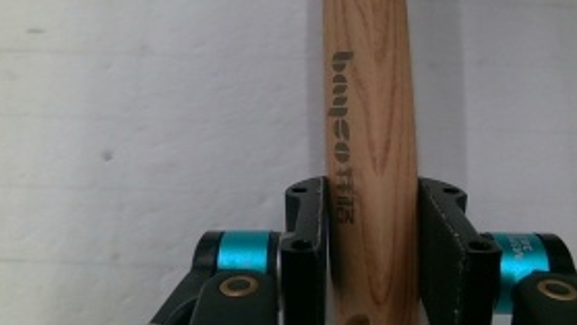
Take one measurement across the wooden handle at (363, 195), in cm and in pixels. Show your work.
Real size ≈ 1.6 cm
Endpoints: (332, 197), (417, 194)
Apparent size = sqrt((417 - 332)^2 + (197 - 194)^2) = 85 px
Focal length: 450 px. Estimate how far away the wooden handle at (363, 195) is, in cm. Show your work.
Depth = focal length * real size / apparent size = 450 * 1.6 / 85 = 8.5 cm
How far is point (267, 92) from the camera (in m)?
0.125
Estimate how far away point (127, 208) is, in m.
0.118
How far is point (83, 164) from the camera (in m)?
0.120
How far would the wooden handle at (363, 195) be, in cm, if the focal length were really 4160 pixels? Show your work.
Depth = focal length * real size / apparent size = 4160 * 1.6 / 85 = 78.3 cm
